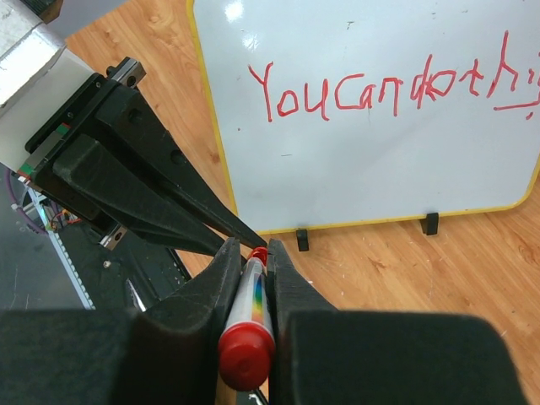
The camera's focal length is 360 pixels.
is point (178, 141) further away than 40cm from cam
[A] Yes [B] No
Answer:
[A] Yes
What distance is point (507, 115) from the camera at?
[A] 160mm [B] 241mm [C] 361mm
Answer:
[C] 361mm
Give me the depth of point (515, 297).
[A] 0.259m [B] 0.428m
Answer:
[B] 0.428m
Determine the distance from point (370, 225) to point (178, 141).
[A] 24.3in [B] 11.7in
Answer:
[B] 11.7in
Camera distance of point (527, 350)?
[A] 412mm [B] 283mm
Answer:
[A] 412mm
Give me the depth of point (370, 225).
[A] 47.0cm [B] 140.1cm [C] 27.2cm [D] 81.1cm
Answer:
[A] 47.0cm
